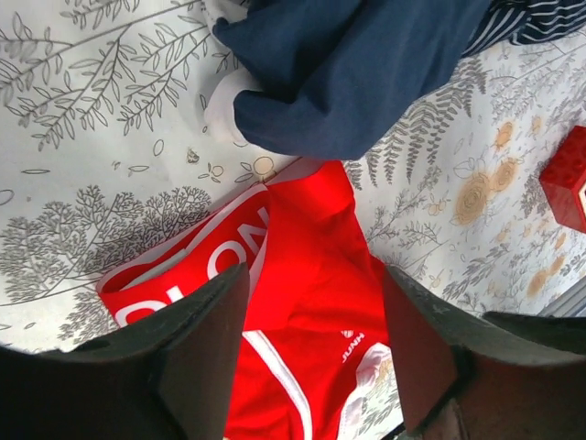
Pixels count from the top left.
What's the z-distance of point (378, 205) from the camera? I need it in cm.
26.0 cm, roughly.
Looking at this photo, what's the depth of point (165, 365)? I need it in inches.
Somewhere near 2.8 in.
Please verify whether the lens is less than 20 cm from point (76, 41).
yes
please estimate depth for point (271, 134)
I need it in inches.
Approximately 6.3 in.
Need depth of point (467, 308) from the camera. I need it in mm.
Depth: 381 mm.
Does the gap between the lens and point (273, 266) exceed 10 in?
no
